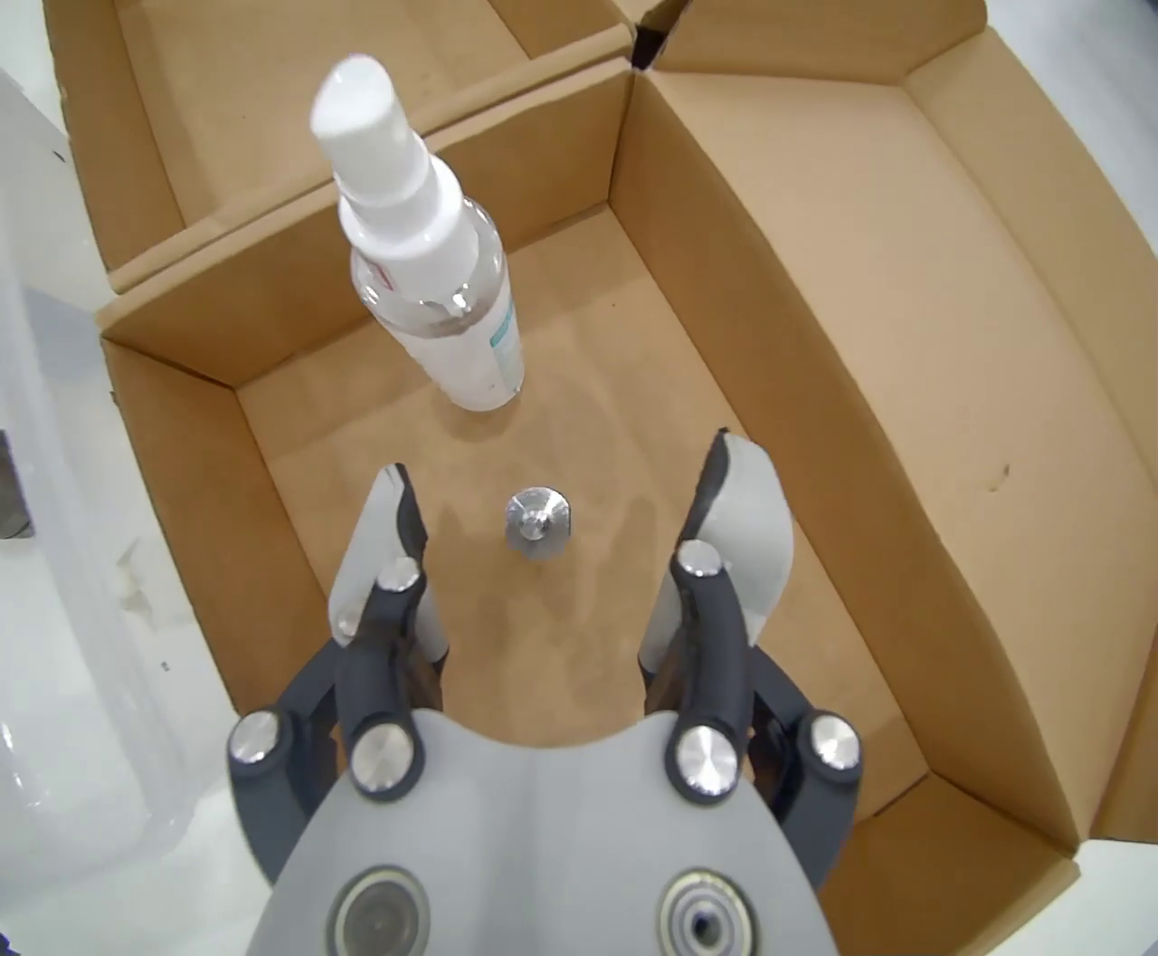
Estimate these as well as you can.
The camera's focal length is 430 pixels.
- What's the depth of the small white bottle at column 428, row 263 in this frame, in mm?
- Around 93 mm
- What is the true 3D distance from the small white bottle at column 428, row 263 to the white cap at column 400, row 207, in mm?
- Around 14 mm
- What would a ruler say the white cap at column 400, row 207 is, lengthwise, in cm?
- Around 4.3 cm
